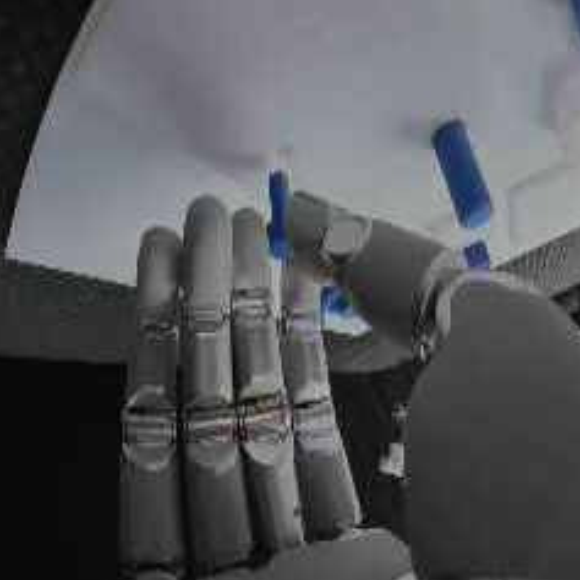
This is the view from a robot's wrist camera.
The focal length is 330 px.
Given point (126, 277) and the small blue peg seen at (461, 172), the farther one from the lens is point (126, 277).
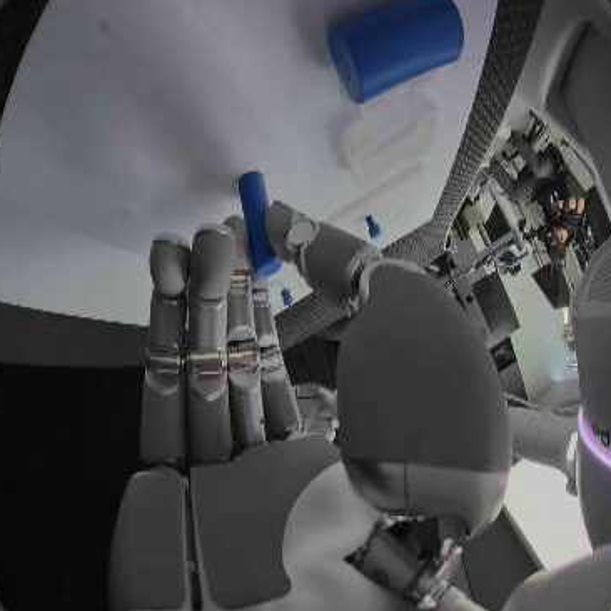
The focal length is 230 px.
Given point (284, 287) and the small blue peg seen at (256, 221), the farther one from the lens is point (284, 287).
